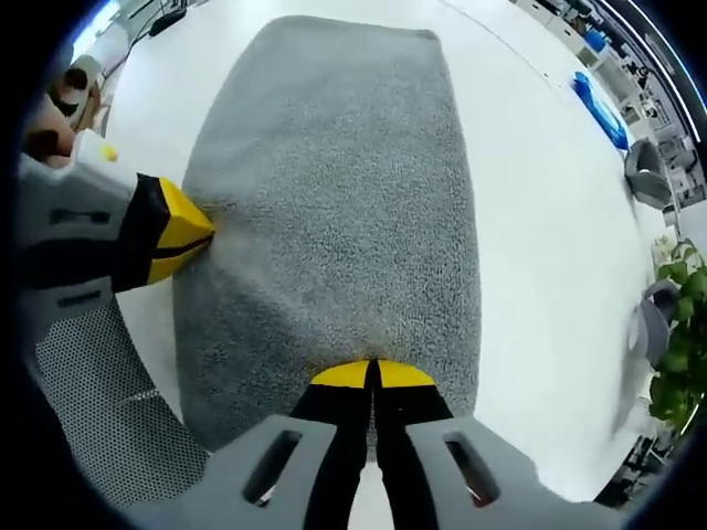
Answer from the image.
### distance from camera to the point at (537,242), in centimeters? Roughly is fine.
14 centimeters.

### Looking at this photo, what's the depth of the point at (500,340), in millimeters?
126 millimeters.

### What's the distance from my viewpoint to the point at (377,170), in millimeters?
124 millimeters.

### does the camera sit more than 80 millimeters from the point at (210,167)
Yes.

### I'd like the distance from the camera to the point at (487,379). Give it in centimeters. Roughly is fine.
12 centimeters.

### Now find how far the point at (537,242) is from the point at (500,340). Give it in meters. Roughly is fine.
0.08 meters.

